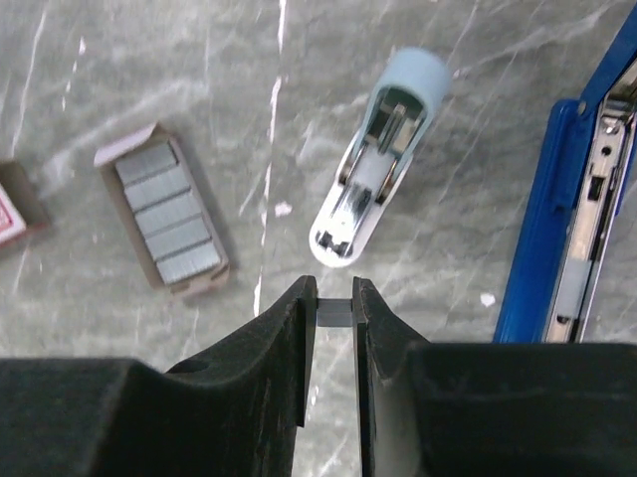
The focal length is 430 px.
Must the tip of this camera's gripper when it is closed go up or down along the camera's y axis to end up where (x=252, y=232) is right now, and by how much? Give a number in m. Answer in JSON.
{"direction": "up", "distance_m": 0.021}

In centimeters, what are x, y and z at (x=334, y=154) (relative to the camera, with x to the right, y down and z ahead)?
(0.8, -4.1, 21.2)

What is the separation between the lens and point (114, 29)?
0.218 metres

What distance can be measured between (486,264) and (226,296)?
0.445 feet

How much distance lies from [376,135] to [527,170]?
8.0cm

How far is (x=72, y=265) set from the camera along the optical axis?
0.247m

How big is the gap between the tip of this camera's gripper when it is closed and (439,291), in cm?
8.6

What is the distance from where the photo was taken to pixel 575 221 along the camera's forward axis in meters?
0.172

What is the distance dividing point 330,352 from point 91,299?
5.39 inches

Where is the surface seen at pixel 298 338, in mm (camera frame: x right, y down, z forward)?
(-5, 25, 111)

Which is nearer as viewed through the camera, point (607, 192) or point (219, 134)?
point (607, 192)

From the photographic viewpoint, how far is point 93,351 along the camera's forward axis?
25.5 cm

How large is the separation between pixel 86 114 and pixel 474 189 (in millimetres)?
200

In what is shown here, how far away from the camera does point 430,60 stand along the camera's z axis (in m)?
0.135

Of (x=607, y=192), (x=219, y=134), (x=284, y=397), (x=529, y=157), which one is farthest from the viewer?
(x=219, y=134)

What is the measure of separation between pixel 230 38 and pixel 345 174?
8.7cm

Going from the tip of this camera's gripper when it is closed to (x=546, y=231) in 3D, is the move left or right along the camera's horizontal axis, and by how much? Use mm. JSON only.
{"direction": "right", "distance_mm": 99}

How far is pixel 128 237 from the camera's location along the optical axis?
0.238 meters

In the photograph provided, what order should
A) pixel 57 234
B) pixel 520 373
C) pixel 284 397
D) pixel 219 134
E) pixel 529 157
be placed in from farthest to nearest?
pixel 57 234 > pixel 219 134 > pixel 529 157 > pixel 284 397 > pixel 520 373

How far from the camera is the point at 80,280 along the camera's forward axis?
0.814 feet

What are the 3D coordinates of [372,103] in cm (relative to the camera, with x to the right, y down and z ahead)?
(1.9, -4.7, 15.0)

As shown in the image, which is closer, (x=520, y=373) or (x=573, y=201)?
(x=520, y=373)

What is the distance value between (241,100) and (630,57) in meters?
0.163

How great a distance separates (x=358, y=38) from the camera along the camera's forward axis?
0.199 metres

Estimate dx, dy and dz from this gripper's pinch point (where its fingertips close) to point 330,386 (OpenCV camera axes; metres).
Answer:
(0.001, 0.062, 0.085)

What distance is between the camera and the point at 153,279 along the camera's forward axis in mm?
239

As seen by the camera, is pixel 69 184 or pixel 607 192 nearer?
pixel 607 192
